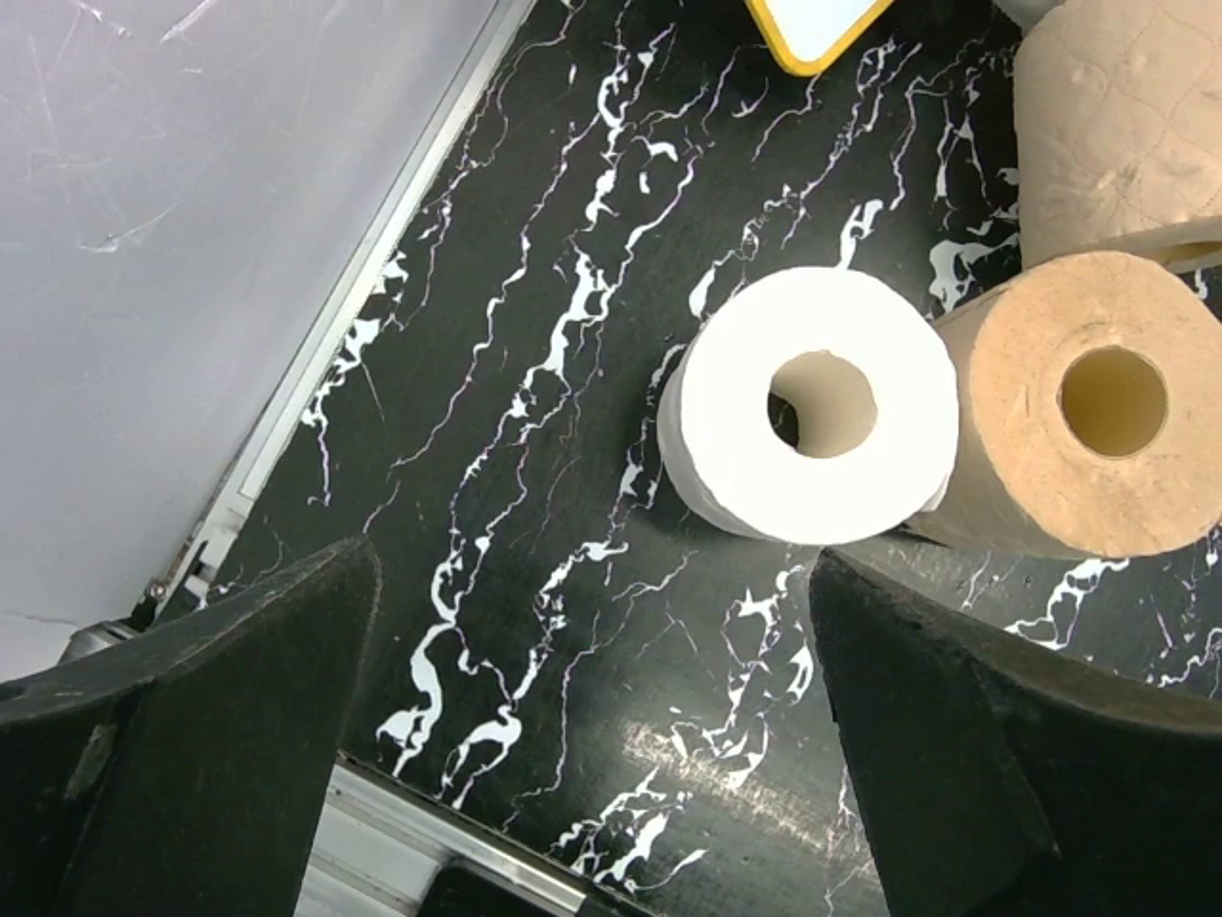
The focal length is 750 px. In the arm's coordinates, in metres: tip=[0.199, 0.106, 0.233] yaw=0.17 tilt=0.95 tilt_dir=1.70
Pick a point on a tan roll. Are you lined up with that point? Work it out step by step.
Tan roll: at (1089, 362)
Going straight down, the gripper lands at: (575, 537)
Gap right in the image ≈ 0.194 m
Gap up in the image ≈ 0.068 m
Image right, in the arm's axes = (cos(yaw), sin(yaw)) = (cos(0.17), sin(0.17)) = (0.986, 0.169)
Image up, in the arm's axes = (-sin(yaw), cos(yaw)) = (-0.169, 0.986)
Move = gap right × image right + gap up × image up = 0.194 × (0.986, 0.169) + 0.068 × (-0.169, 0.986) = (0.180, 0.100) m
Target = tip + move = (0.199, 0.106) + (0.180, 0.100) = (0.379, 0.206) m
Length of the move = √(0.180² + 0.100²) = 0.206 m
Lined up (within 0.02 m)? 0.206 ≥ 0.02, so no
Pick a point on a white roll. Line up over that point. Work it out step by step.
White roll: at (829, 339)
Going straight down, the gripper lands at: (575, 537)
Gap right in the image ≈ 0.093 m
Gap up in the image ≈ 0.075 m
Image right, in the arm's axes = (cos(yaw), sin(yaw)) = (cos(0.17), sin(0.17)) = (0.986, 0.169)
Image up, in the arm's axes = (-sin(yaw), cos(yaw)) = (-0.169, 0.986)
Move = gap right × image right + gap up × image up = 0.093 × (0.986, 0.169) + 0.075 × (-0.169, 0.986) = (0.079, 0.090) m
Target = tip + move = (0.199, 0.106) + (0.079, 0.090) = (0.278, 0.196) m
Length of the move = √(0.079² + 0.090²) = 0.120 m
Lined up to begin with (within 0.02 m)? 0.120 ≥ 0.02, so no
